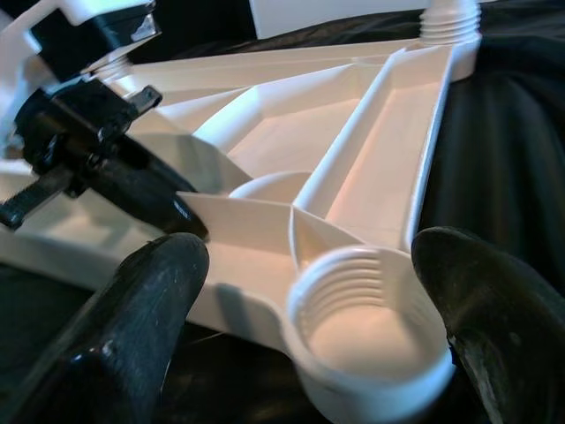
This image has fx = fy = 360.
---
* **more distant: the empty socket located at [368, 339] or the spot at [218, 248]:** The spot at [218, 248]
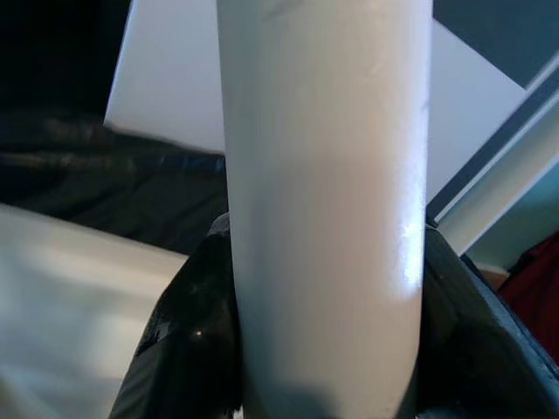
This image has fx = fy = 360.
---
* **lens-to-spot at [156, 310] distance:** 5.8 centimetres
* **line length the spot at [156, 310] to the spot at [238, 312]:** 1.4 centimetres
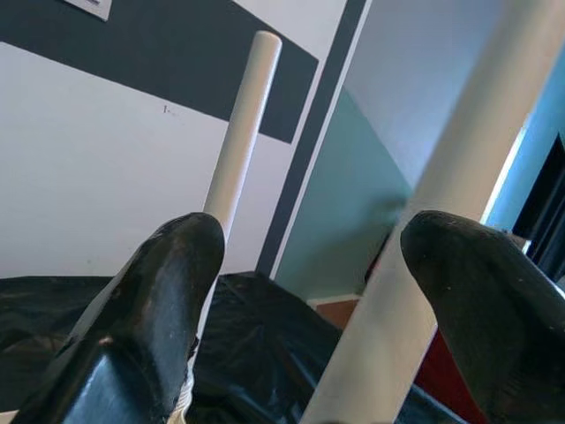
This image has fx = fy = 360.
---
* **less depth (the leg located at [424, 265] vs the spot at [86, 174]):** The leg located at [424, 265]
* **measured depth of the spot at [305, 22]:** 84.6 centimetres
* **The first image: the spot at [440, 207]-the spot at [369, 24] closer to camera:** The spot at [440, 207]
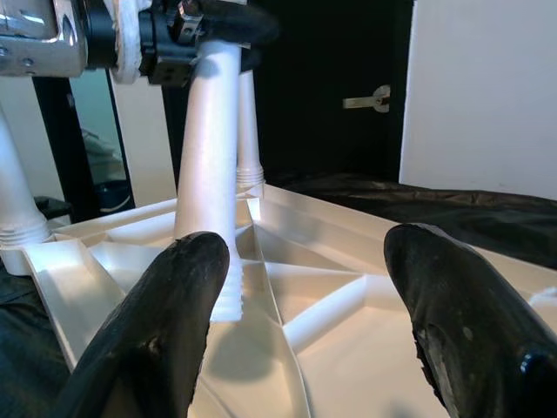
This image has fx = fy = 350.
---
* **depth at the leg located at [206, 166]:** 23.5 centimetres
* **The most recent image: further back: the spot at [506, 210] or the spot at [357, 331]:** The spot at [506, 210]
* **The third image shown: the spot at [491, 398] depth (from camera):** 6.7 centimetres
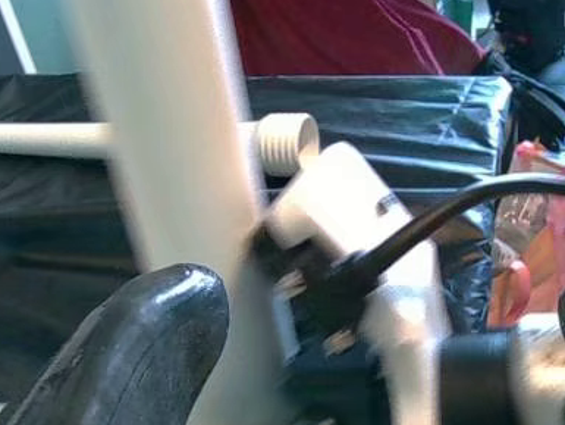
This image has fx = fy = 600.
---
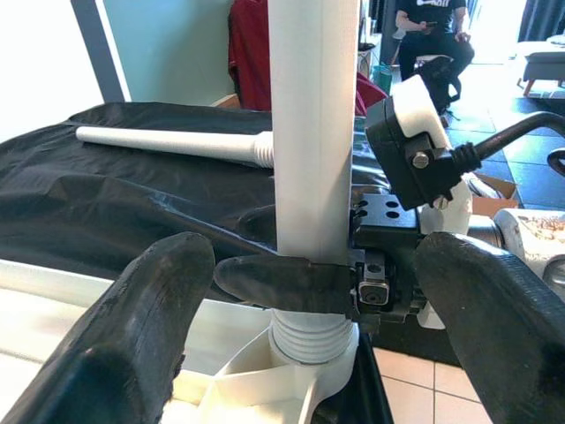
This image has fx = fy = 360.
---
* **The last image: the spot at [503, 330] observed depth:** 6.8 centimetres
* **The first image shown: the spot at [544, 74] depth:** 29.9 centimetres
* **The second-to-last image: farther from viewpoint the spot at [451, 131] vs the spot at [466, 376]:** The spot at [451, 131]
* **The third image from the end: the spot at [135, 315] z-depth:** 6.3 centimetres
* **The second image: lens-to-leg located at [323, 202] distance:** 5.3 centimetres
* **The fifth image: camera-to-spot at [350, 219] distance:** 19.0 centimetres
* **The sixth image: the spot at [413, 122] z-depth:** 15.3 centimetres
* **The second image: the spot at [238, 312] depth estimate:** 6.2 centimetres
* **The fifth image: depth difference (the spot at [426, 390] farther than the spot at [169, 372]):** 9.7 centimetres
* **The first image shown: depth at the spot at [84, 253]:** 16.7 centimetres
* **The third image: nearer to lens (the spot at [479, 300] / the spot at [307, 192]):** The spot at [479, 300]
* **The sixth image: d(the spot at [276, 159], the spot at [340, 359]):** 12.9 centimetres
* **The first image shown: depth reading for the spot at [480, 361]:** 7.3 centimetres
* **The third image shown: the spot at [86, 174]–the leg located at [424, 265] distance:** 63.7 centimetres
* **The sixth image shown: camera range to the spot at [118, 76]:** 93.4 centimetres
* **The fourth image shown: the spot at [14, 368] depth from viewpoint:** 27.2 centimetres
